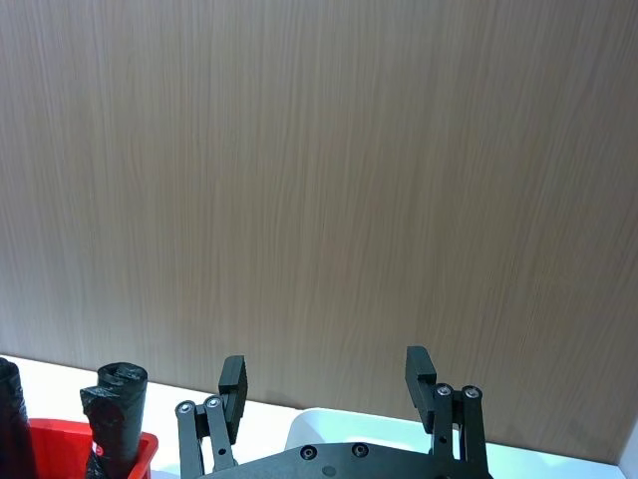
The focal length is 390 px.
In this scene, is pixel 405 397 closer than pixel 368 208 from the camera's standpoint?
No

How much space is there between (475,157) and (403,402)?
33.9 centimetres

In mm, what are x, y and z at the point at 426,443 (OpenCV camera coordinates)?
(112, 209, 400)

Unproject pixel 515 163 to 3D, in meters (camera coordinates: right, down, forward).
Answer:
(0.213, -0.082, 0.418)

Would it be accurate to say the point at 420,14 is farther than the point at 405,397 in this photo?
No

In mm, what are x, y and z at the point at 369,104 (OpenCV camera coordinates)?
(57, -148, 426)

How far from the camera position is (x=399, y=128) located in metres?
0.428

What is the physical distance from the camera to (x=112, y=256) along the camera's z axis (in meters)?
0.544

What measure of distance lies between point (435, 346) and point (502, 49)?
1.143 ft

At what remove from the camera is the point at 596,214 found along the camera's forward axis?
41.9 centimetres

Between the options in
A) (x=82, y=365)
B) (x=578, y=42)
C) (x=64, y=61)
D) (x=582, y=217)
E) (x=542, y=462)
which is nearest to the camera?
(x=578, y=42)

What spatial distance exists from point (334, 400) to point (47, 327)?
45.4 cm

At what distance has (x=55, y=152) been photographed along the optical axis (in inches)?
20.03

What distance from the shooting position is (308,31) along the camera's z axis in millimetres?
413

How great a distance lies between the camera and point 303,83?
0.431 m

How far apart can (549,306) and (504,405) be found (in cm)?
15.2

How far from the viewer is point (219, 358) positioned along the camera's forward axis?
1.865 ft

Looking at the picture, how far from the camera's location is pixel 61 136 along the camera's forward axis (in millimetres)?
500

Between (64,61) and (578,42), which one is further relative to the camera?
(64,61)

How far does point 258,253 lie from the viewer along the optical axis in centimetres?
50.5

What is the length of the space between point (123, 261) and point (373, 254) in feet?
1.129

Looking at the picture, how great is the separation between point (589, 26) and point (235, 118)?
369mm

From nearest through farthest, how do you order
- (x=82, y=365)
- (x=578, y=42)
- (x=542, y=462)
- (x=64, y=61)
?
(x=578, y=42) → (x=64, y=61) → (x=542, y=462) → (x=82, y=365)
